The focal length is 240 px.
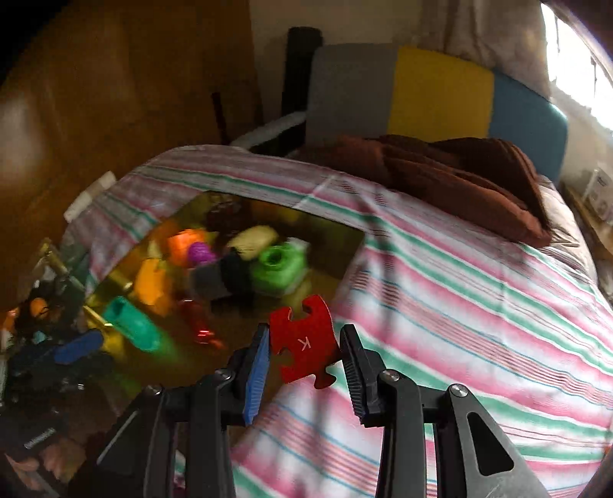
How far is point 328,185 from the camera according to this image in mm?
416

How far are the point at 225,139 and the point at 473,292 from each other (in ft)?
4.335

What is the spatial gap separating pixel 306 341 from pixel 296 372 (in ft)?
0.054

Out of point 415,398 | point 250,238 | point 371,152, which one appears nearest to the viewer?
point 415,398

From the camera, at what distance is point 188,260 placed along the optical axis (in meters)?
0.268

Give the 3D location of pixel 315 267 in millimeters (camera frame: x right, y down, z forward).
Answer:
(13, -1, 291)

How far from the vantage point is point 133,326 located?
206 mm

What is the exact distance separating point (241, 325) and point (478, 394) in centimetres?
27.6

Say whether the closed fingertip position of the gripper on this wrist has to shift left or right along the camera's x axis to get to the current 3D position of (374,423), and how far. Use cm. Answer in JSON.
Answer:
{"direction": "right", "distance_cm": 2.3}

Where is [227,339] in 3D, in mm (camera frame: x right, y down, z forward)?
(-84, 77, 236)

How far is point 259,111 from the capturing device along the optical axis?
4.113ft

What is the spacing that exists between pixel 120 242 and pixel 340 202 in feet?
1.382

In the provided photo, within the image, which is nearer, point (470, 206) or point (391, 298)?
point (391, 298)

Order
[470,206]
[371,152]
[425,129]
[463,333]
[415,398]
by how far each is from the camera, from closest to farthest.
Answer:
[415,398] < [463,333] < [470,206] < [371,152] < [425,129]

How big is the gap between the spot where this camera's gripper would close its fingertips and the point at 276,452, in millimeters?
126

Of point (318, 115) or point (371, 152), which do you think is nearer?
point (371, 152)

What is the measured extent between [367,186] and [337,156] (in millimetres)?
95

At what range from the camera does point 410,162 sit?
388 mm

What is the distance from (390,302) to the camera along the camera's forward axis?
25.0 cm

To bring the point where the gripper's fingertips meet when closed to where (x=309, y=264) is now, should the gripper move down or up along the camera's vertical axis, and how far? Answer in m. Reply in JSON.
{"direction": "up", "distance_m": 0.041}

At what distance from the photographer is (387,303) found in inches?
9.85

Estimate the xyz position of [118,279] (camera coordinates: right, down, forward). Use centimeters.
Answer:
(-26.4, 1.7, 25.6)

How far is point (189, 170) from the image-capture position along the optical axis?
0.544m

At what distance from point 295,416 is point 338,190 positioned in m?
0.360

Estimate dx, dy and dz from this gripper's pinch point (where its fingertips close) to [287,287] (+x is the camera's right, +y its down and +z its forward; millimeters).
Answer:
(-20, -15, 117)

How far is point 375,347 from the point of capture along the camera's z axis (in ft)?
0.720

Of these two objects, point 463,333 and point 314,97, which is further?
point 314,97
